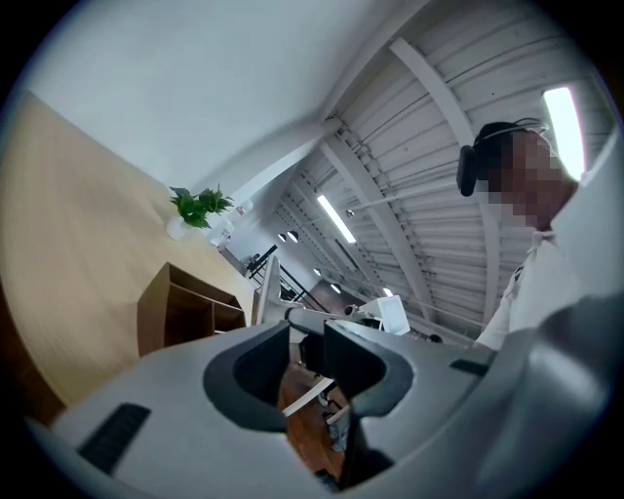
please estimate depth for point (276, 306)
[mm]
It's about 176mm away.
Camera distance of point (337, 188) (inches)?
I'd estimate 112.9in.
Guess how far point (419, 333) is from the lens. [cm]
315.3cm, roughly.
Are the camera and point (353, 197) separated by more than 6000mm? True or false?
False
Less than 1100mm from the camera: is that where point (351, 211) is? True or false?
False
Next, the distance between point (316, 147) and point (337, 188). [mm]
About 1085mm apart.
